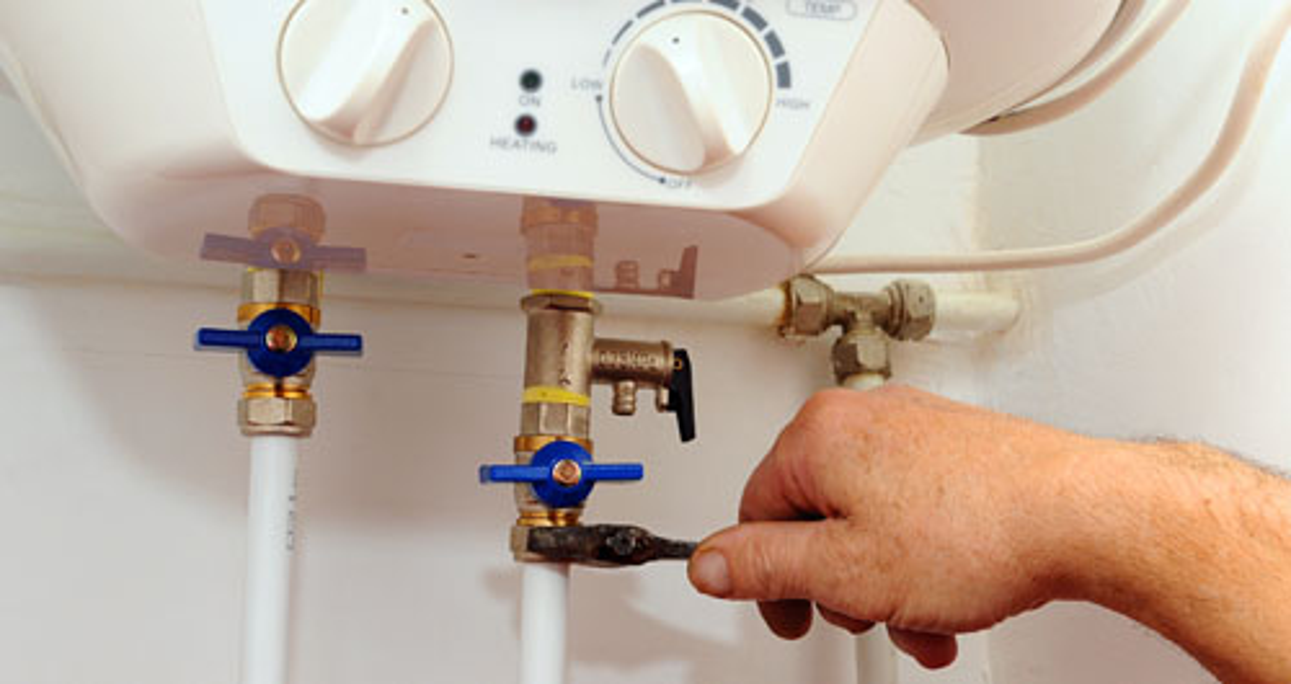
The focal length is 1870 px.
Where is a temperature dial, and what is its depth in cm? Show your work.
Location: (690, 91)
Endpoints: (633, 148), (750, 34)
Span in pixels = sqrt((750 - 633)^2 + (148 - 34)^2) = 163 px
True span ≈ 4.6 cm
Depth = focal length * true span / span in pixels = 1870 * 4.6 / 163 = 52.8 cm
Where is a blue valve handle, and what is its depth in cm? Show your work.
Location: (280, 354)
Endpoints: (197, 339), (362, 347)
Span in pixels = sqrt((362 - 197)^2 + (347 - 339)^2) = 165 px
True span ≈ 5.7 cm
Depth = focal length * true span / span in pixels = 1870 * 5.7 / 165 = 64.6 cm
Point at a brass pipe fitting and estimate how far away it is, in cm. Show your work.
Location: (264, 388)
Endpoints: (274, 432), (280, 272)
Span in pixels = sqrt((280 - 274)^2 + (432 - 272)^2) = 160 px
True span ≈ 5.5 cm
Depth = focal length * true span / span in pixels = 1870 * 5.5 / 160 = 64.3 cm
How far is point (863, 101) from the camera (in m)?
0.555
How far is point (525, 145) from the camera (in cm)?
53.5
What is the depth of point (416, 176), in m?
0.531
